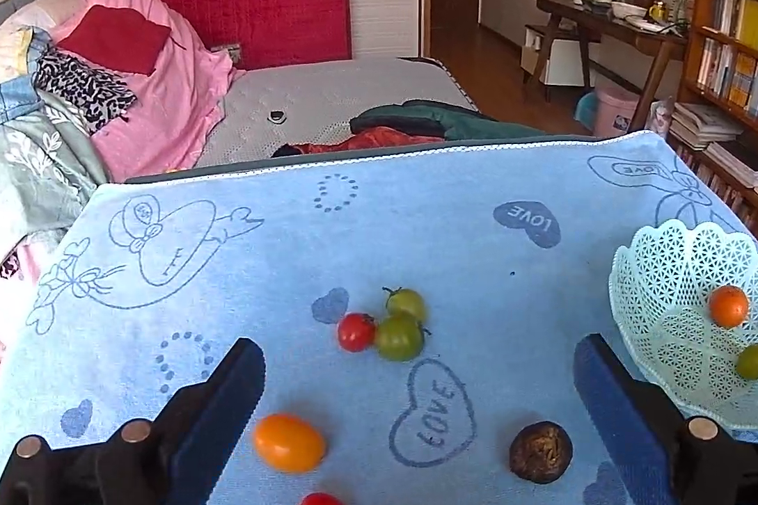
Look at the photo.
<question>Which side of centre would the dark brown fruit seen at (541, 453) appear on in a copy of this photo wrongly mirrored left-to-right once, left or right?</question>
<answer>left</answer>
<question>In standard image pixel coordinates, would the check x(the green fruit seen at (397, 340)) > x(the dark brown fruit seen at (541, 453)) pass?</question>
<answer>no</answer>
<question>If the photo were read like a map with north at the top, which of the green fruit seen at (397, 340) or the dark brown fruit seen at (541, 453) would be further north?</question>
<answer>the green fruit</answer>
